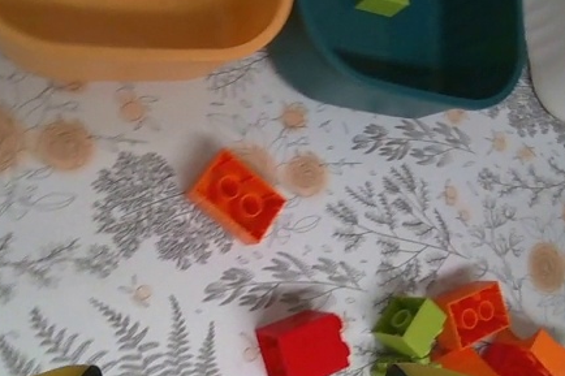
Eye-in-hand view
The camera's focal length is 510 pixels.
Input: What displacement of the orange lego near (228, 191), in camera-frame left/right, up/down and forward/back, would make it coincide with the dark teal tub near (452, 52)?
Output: Right: 16.0 cm, up: 10.2 cm and forward: 7.8 cm.
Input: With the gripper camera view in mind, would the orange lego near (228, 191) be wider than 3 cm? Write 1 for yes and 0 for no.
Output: 1
